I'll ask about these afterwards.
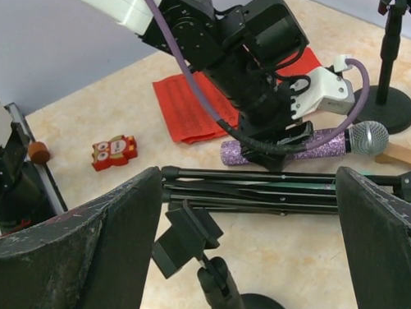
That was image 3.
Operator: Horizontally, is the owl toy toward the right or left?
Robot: Left
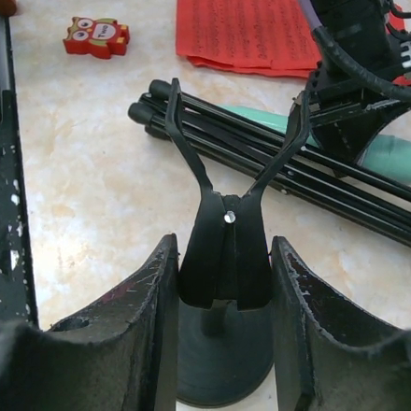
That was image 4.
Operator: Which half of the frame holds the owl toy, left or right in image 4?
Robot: Left
